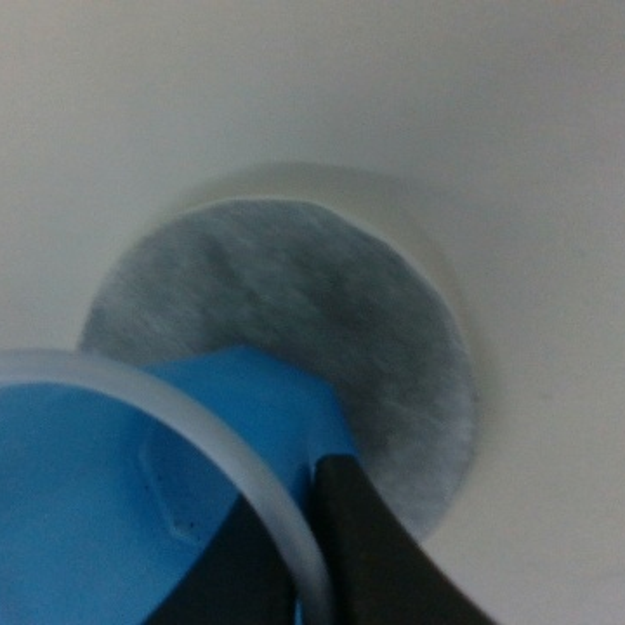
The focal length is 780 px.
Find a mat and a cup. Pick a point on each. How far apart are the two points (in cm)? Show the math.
Mat: pixel (348, 330), depth ≈ 16.0 cm
Cup: pixel (19, 506), depth ≈ 16.3 cm
Gap in the image plane ≈ 7.7 cm
Depth gap = 16.3 - 16.0 = 0.3 cm
Distance = √(gap in the image plane² + depth gap²) = √(7.7² + 0.3²) = 7.7 cm
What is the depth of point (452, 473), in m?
0.162
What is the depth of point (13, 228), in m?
0.181
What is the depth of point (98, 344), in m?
0.173
